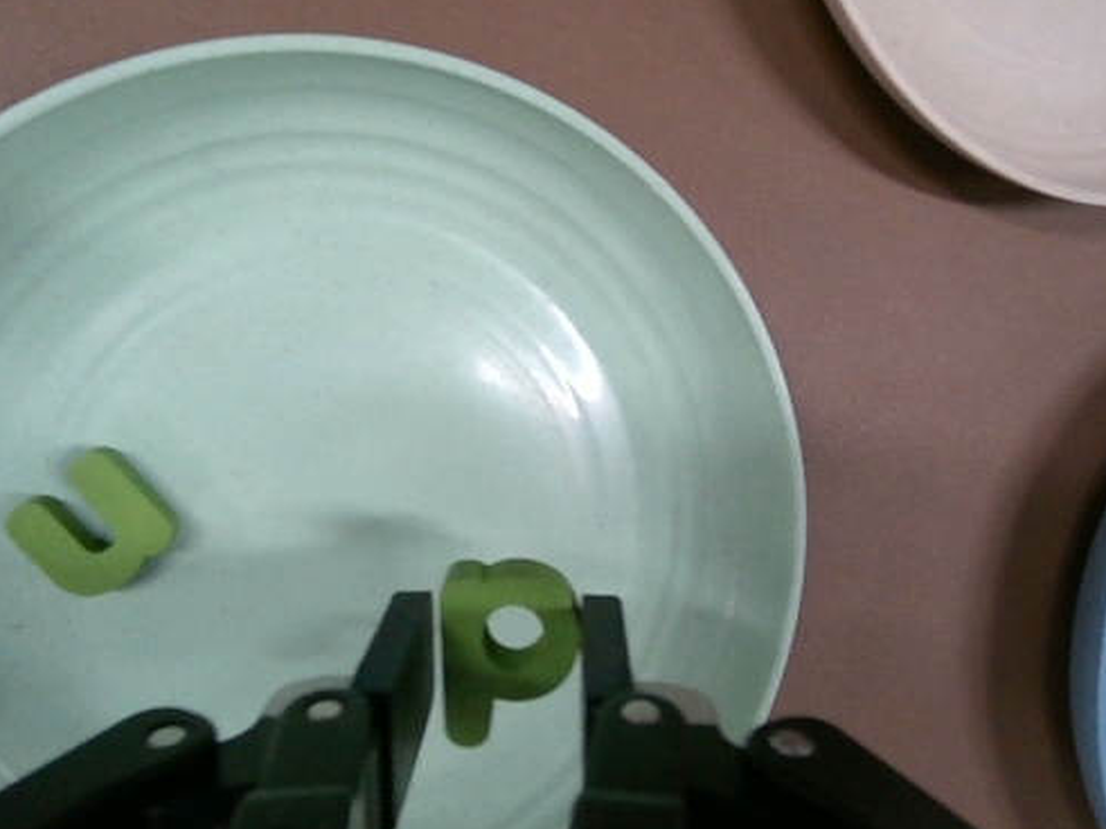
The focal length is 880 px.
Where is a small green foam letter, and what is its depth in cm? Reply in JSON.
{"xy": [91, 566], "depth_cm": 16.7}
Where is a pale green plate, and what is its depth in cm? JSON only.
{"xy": [386, 314], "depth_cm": 18.7}
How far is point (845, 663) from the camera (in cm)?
22.8
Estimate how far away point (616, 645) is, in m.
0.141
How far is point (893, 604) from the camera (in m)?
0.232
